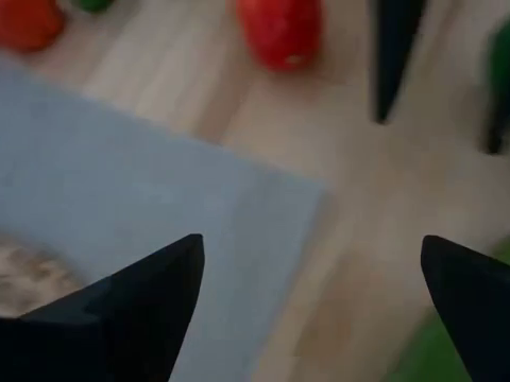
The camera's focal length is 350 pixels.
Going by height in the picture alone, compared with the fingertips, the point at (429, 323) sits lower.
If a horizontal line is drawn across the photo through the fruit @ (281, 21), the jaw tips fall below it.
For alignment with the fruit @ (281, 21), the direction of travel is left.
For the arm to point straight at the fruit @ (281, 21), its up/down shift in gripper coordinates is 8.5 cm up.
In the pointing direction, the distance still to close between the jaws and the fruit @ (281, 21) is 15.2 cm.
